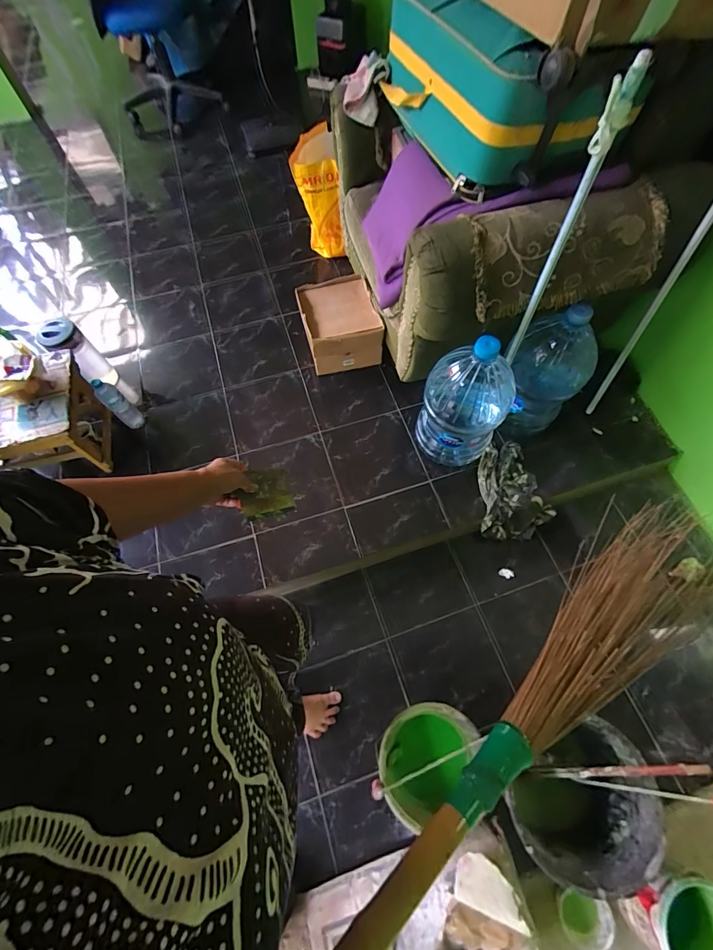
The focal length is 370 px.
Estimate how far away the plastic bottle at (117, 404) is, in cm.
129.3
